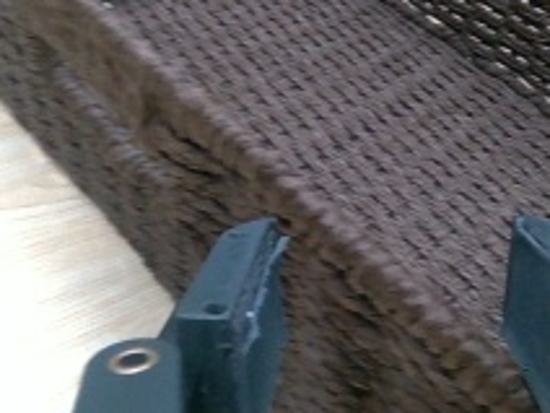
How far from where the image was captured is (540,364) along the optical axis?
0.269 feet

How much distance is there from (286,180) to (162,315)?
0.131m

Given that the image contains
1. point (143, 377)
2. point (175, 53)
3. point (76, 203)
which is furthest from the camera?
point (175, 53)

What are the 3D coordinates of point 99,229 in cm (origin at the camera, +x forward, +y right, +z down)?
(25.6, -7.6, 1.1)

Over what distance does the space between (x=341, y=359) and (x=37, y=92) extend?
0.182 metres

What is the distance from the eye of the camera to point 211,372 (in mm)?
73

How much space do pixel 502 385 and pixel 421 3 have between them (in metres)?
0.329

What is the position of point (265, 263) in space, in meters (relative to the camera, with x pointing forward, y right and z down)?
(0.090, -0.001, 0.009)

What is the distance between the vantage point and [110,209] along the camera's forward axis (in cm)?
24.8

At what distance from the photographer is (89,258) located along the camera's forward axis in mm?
246

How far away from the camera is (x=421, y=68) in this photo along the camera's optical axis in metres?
0.341

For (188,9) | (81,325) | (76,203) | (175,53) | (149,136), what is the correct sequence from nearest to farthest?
(149,136), (81,325), (76,203), (175,53), (188,9)

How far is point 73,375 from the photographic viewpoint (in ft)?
0.690

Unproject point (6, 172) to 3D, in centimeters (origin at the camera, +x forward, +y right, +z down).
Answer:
(27.6, -12.4, -1.5)

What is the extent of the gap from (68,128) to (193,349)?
0.190 meters

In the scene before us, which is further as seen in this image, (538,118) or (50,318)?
(538,118)

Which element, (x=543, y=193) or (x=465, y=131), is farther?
(x=465, y=131)

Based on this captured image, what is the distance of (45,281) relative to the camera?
0.777 ft

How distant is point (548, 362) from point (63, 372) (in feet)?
0.590

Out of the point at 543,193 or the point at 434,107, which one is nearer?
the point at 543,193

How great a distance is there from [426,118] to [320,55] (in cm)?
7.6

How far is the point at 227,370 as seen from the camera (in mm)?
73

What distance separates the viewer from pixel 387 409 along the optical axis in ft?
0.443
